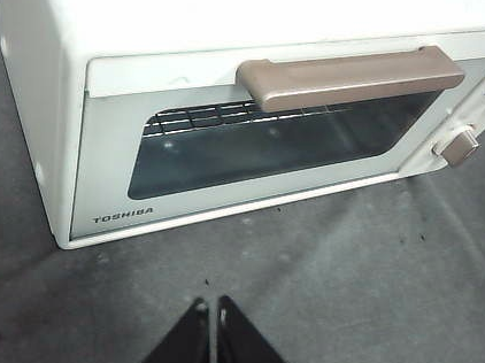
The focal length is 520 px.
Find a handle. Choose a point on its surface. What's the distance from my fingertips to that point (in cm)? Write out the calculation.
Where the fingertips would meet: pixel (214, 293), depth: about 13.3 cm
Handle: pixel (299, 84), depth: about 24.8 cm
Ahead = object depth - fingertip depth = 24.8 - 13.3 = 11.5 cm
Right of the fingertips: about 4.0 cm
Down from the fingertips: about -7.6 cm
Straight-line distance = sqrt(ahead^2 + right^2 + down^2) = sqrt(11.5^2 + 4.0^2 + (-7.6)^2) = 14.4 cm
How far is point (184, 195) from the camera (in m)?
0.360
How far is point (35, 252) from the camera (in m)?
0.372
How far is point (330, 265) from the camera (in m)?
0.435
